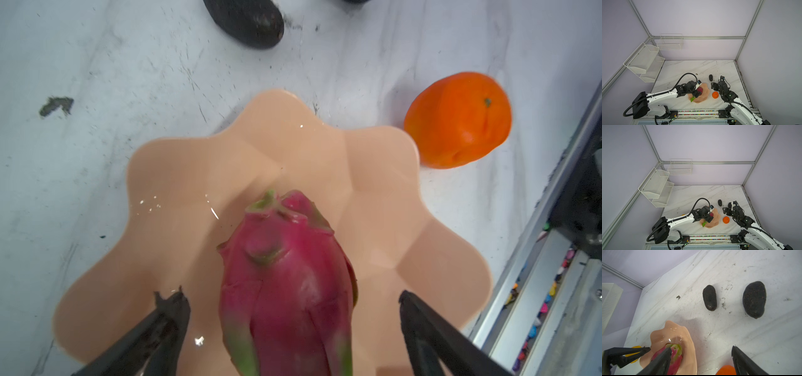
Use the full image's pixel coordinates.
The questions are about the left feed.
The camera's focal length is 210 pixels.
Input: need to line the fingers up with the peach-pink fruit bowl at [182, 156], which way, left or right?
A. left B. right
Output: A
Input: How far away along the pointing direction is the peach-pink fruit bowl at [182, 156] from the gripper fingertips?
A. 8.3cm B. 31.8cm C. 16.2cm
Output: A
